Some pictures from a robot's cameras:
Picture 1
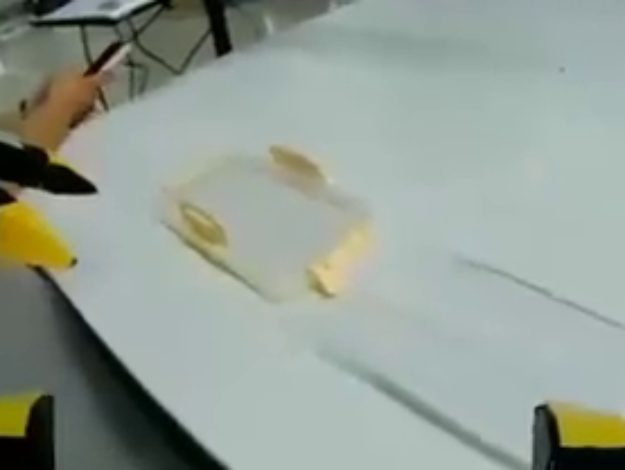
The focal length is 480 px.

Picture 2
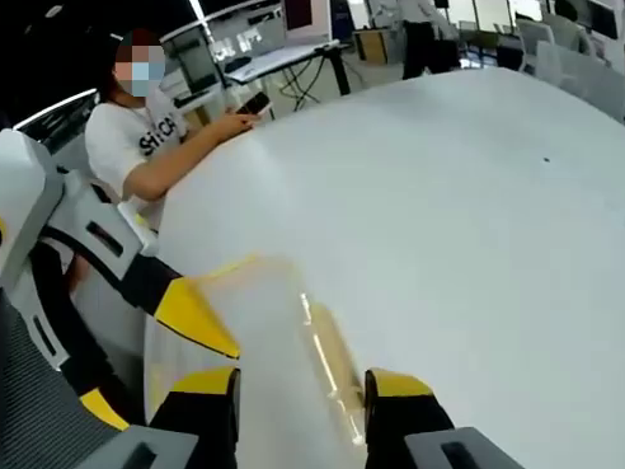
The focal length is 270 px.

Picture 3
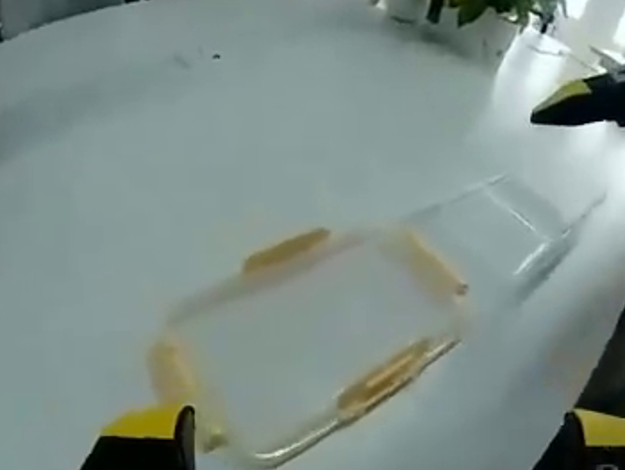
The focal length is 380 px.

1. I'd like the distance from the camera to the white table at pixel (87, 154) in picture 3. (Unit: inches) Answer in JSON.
{"answer_in": 12.8}
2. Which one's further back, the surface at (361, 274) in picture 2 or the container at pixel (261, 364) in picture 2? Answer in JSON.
{"answer": "surface at (361, 274) in picture 2"}
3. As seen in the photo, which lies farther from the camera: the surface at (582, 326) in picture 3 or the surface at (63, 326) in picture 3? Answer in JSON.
{"answer": "surface at (582, 326) in picture 3"}
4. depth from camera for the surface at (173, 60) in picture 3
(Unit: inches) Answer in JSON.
{"answer_in": 19.8}
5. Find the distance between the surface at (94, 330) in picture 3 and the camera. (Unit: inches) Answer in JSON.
{"answer_in": 8.1}
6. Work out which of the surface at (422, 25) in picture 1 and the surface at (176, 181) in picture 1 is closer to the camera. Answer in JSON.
{"answer": "surface at (176, 181) in picture 1"}
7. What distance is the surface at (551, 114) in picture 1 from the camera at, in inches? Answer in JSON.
{"answer_in": 17.7}
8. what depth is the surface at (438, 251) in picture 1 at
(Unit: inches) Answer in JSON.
{"answer_in": 12.5}
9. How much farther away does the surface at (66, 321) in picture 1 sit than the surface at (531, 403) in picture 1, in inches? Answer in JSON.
{"answer_in": 3.7}
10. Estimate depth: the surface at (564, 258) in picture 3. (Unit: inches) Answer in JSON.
{"answer_in": 11.6}
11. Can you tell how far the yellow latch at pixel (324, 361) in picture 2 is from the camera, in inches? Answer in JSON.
{"answer_in": 7.5}
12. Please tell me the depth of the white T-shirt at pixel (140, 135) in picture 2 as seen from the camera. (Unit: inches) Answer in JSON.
{"answer_in": 21.2}
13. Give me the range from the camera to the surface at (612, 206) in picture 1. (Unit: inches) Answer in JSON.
{"answer_in": 12.7}
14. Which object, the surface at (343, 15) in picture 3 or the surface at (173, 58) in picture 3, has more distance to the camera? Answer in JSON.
{"answer": "surface at (343, 15) in picture 3"}
